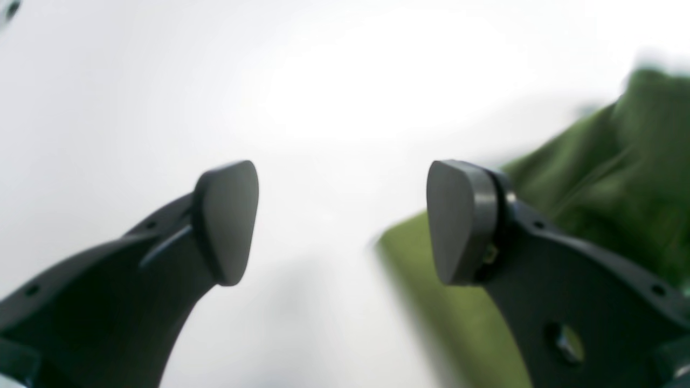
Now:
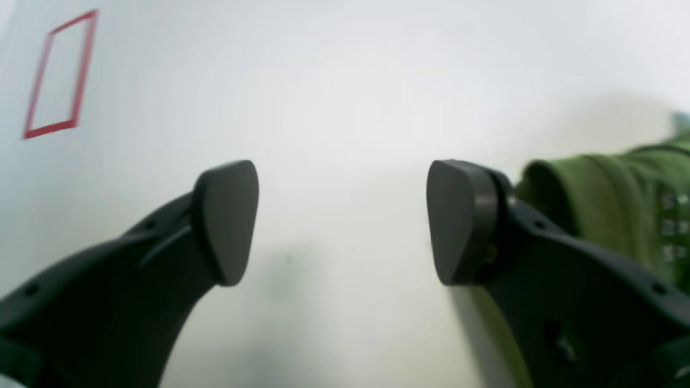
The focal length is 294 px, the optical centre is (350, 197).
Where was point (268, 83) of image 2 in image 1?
[151, 132]
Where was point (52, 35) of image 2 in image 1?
out of view
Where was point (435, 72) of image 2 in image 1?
[319, 116]
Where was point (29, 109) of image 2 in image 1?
out of view
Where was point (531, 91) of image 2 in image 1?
[408, 133]
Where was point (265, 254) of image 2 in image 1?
hidden
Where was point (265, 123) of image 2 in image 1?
[147, 176]
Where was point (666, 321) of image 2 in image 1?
on the gripper
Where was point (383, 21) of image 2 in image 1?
[269, 65]
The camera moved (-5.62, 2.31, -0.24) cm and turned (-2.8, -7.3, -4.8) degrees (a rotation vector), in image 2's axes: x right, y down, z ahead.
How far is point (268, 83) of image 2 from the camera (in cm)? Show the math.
Same point in image 1: (151, 132)
Lens distortion: small
Without the rotation = (151, 132) rotated by (2.8, 7.3, 4.8) degrees = (206, 108)
Parallax in x = 206 - 268 = -62 px
Pixels from centre = 206 - 350 = -144 px
Depth = (focal length × move right - pixels from centre × move ahead) / parallax = (294 × (-5.62) - (-144) × (-0.24)) / (-62) = (-1652.28 - 34.56) / (-62) = -1686.84 / (-62) = 27.2 cm
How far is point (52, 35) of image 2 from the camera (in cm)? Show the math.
Same point in image 1: out of view, so can't triangulate
Estimated depth ≈ 36.9 cm
